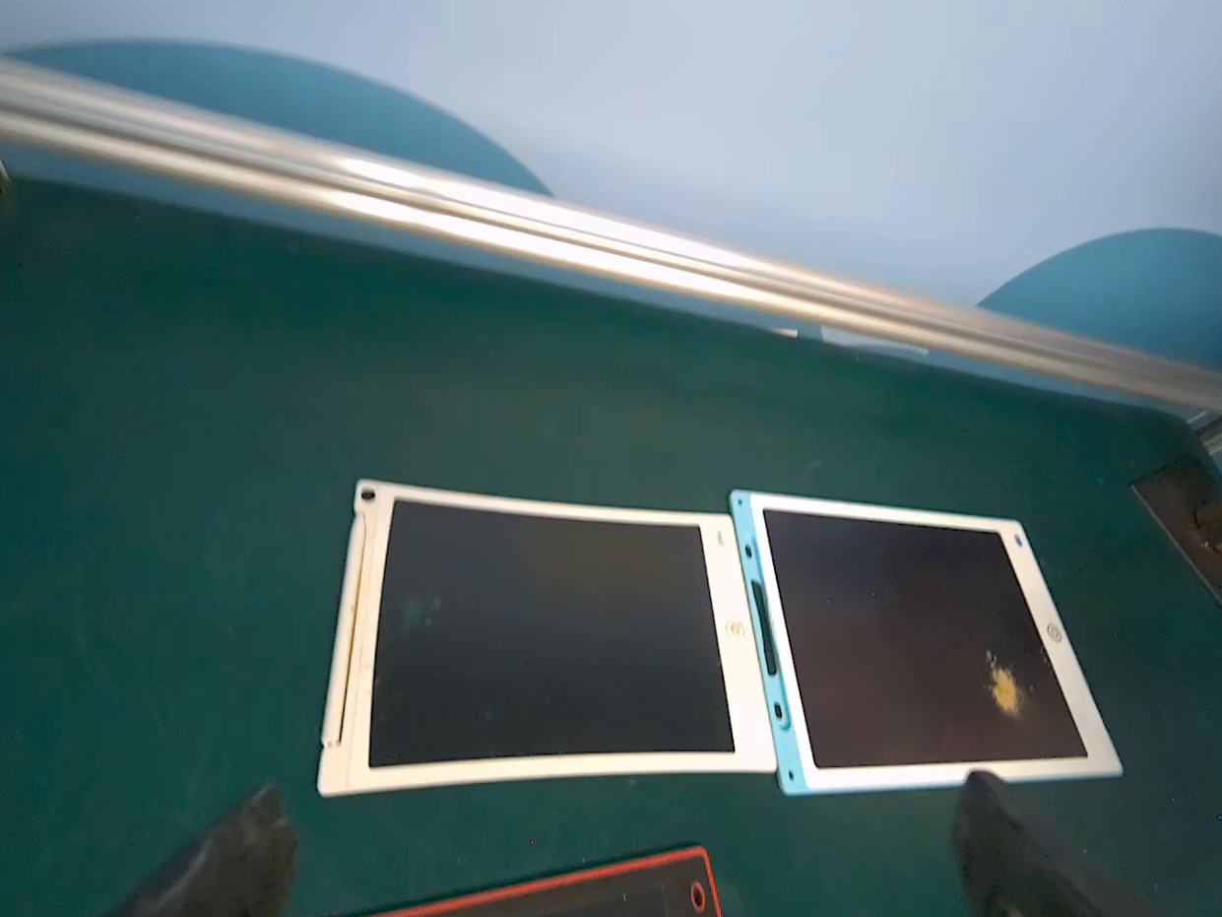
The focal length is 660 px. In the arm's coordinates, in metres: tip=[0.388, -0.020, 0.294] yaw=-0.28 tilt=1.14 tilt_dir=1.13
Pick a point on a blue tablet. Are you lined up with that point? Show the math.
Blue tablet: at (913, 646)
Where the gripper would land if lowered vertically: (422, 884)
Gap right in the picture ≈ 0.311 m
Gap up in the picture ≈ 0.133 m
Picture right, in the arm's axes = (cos(yaw), sin(yaw)) = (cos(-0.28), sin(-0.28)) = (0.961, -0.276)
Picture up, in the arm's axes = (-sin(yaw), cos(yaw)) = (0.276, 0.961)
Move = gap right × picture right + gap up × picture up = 0.311 × (0.961, -0.276) + 0.133 × (0.276, 0.961) = (0.336, 0.042) m
New position = tip + move = (0.388, -0.020) + (0.336, 0.042) = (0.724, 0.022) m
Distance to move = √(0.336² + 0.042²) = 0.339 m
Lined up (within 0.02 m)? 0.339 ≥ 0.02, so no
